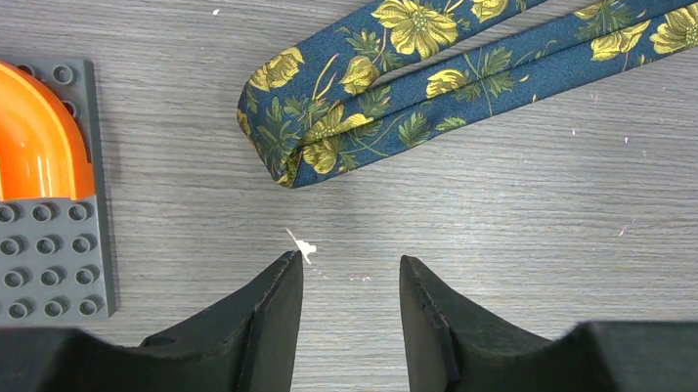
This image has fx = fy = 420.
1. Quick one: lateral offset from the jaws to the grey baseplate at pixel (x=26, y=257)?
Left: 157 millimeters.
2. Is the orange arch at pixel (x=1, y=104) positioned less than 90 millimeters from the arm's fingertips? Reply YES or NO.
NO.
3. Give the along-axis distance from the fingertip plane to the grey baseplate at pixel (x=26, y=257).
32 millimeters.
